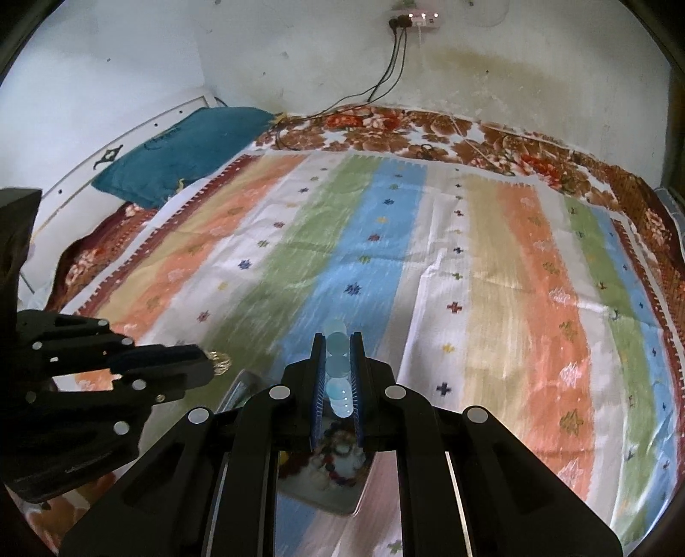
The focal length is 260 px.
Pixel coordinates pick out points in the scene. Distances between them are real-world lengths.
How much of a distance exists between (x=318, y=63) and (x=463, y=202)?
78.2 cm

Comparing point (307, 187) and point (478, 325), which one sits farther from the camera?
point (307, 187)

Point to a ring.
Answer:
[218,362]

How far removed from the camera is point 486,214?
460 millimetres

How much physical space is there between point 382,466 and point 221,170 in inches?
33.54

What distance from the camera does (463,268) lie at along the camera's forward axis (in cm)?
36.6

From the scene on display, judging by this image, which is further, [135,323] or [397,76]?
[397,76]

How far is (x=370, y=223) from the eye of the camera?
463 millimetres

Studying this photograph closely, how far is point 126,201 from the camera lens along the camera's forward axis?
64.8 cm

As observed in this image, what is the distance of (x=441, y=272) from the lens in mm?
365

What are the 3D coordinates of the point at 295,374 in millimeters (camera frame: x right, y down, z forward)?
(-17, 34, 90)

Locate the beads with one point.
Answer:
[338, 372]

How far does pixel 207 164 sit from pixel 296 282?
0.606 meters

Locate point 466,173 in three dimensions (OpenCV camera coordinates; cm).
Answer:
(32.0, -27.5, 58.4)

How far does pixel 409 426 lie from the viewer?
0.210 feet

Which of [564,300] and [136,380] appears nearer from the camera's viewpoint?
[136,380]

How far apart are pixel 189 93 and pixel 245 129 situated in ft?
1.544

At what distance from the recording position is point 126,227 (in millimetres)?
556

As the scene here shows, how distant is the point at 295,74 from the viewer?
798 mm
